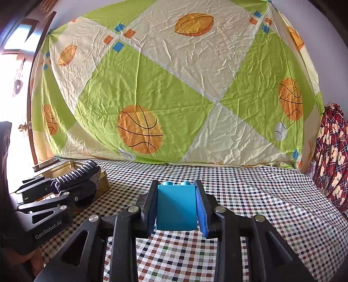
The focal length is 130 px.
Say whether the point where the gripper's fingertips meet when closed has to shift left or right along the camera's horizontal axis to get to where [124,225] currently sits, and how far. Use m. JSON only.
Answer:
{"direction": "left", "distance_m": 0.029}

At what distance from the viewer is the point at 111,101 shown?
0.388 metres

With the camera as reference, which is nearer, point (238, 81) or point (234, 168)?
point (238, 81)

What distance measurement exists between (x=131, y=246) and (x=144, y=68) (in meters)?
0.432

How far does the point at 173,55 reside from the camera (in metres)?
0.336

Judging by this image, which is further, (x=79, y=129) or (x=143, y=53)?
(x=79, y=129)

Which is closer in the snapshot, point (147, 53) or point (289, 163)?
point (147, 53)

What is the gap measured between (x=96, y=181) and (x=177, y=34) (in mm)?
458

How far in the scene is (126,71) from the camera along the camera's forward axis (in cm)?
35.8

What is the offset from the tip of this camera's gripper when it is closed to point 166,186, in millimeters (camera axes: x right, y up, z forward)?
(-9, 6, -22)

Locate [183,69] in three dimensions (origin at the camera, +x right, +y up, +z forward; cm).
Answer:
(2.4, 23.7, 34.7)

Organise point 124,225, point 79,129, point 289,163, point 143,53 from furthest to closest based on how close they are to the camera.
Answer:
point 79,129
point 289,163
point 143,53
point 124,225

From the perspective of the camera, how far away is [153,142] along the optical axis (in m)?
0.413

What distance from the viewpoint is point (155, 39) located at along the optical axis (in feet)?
1.059

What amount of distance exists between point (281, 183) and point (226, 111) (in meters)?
0.274

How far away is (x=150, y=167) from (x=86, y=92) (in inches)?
14.78

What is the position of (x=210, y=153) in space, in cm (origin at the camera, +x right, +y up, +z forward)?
(11.1, -1.3, 41.2)

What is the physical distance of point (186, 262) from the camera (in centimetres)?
13.2

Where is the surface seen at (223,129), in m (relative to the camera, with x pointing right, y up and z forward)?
(0.144, 0.061, 0.383)

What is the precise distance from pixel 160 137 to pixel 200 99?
16.7 cm

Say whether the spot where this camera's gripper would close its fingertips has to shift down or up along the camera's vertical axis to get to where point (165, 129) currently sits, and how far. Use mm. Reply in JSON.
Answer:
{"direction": "up", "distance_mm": 97}

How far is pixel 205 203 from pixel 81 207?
156 millimetres

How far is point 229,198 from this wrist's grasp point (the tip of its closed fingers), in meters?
0.202

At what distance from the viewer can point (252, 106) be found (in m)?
0.354

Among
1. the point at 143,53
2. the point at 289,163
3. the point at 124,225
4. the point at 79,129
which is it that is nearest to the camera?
the point at 124,225

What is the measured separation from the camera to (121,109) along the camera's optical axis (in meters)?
0.393

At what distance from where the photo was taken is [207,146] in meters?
0.404
